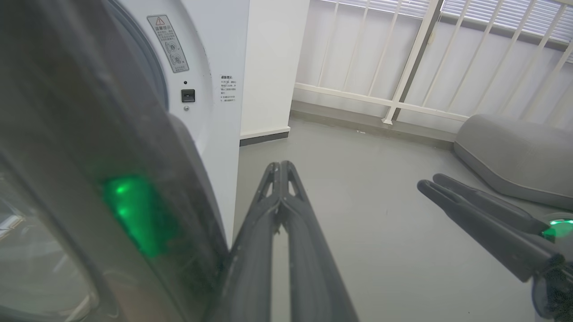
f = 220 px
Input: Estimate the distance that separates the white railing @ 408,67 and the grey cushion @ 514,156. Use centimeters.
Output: approx. 94.8 centimeters
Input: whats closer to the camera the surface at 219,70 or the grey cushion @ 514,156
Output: the surface at 219,70
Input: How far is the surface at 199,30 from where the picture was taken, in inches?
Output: approx. 12.7 inches
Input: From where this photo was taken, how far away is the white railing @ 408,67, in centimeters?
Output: approx. 163.6 centimeters
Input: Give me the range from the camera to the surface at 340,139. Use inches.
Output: approx. 61.1 inches
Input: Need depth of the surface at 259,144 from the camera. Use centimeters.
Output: approx. 129.3 centimeters
